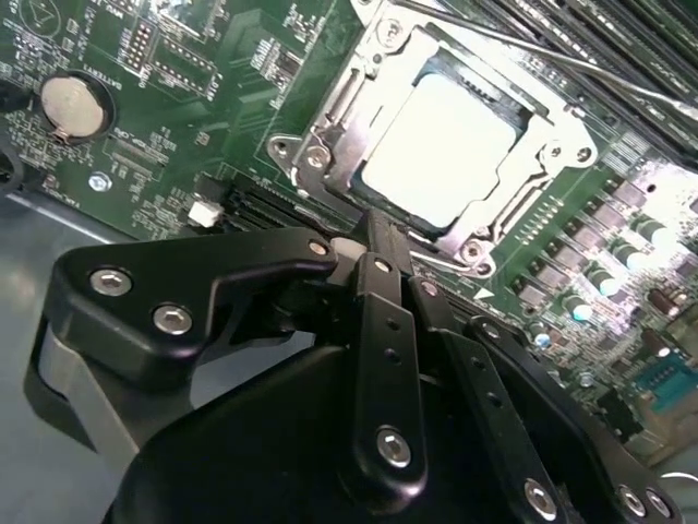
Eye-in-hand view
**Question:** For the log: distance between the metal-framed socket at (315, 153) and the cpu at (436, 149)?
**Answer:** ~0.042 meters

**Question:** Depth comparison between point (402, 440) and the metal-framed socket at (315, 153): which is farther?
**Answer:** The more distant is the metal-framed socket at (315, 153).

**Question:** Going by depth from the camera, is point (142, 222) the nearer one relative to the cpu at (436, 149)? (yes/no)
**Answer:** no

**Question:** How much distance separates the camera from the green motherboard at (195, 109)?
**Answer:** I'd estimate 0.151 meters.

